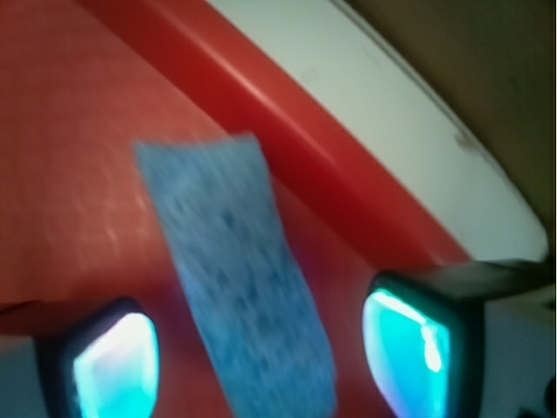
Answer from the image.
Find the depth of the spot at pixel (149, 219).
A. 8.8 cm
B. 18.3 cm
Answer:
A
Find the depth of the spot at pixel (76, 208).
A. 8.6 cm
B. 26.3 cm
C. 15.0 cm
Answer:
A
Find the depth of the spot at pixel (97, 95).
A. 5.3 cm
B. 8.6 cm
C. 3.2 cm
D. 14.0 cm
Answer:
B
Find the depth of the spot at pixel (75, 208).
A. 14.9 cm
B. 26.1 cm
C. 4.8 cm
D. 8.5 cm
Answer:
D
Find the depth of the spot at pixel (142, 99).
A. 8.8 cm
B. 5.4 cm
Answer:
A
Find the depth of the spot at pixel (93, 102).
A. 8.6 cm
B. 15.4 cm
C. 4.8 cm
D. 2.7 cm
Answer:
A
